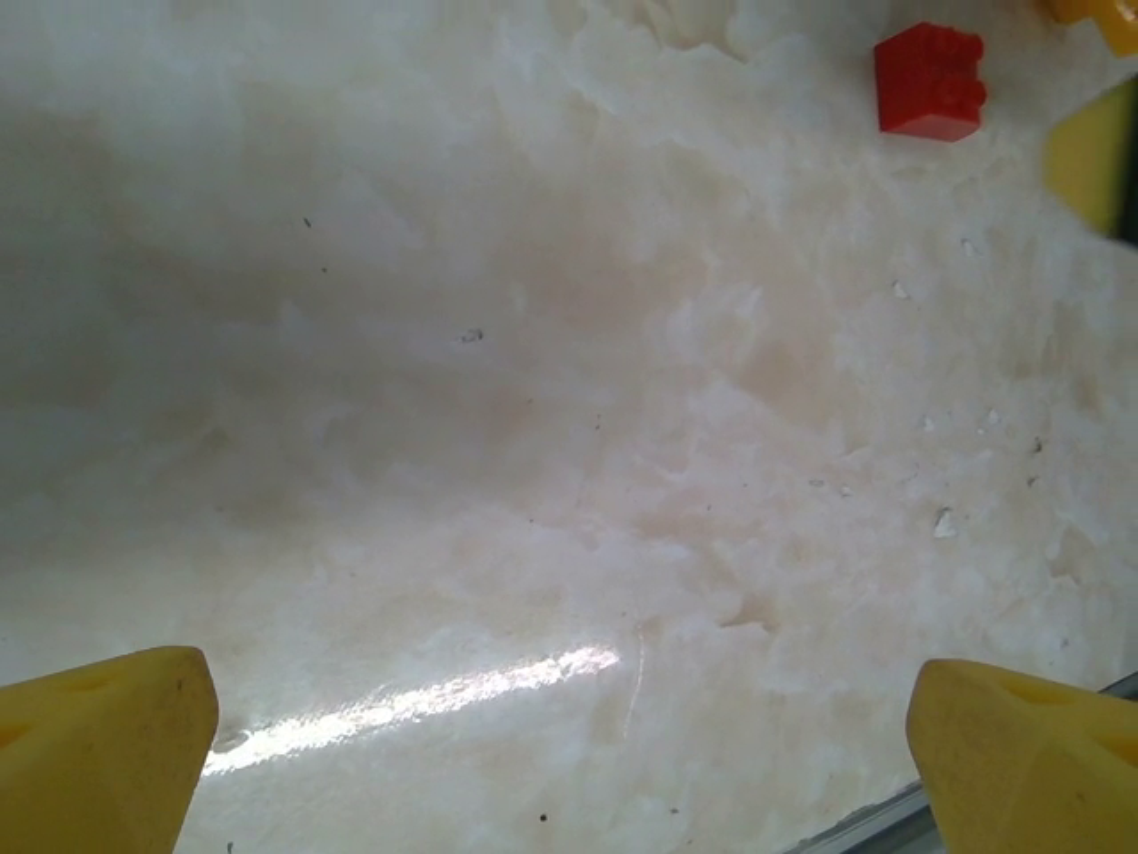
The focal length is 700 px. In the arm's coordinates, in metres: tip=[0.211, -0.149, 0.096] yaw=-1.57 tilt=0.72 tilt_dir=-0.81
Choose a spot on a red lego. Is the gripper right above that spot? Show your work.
Red lego: at (929, 80)
Spot straight below the gripper: (372, 581)
Error right in the image ≈ 0.188 m
Error up in the image ≈ 0.161 m
Image right, in the arm's axes = (cos(yaw), sin(yaw)) = (cos(-1.57), sin(-1.57)) = (0.001, -1.000)
Image up, in the arm's axes = (-sin(yaw), cos(yaw)) = (1.000, 0.001)
Move = error right * image right + error up * image up = 0.188 * (0.001, -1.000) + 0.161 * (1.000, 0.001) = (0.161, -0.188) m
New position = tip + move = (0.211, -0.149) + (0.161, -0.188) = (0.372, -0.337) m
Length of the move = sqrt(0.161^2 + (-0.188)^2) = 0.248 m
Lined up (within 0.02 m)? 0.248 >= 0.02, so no
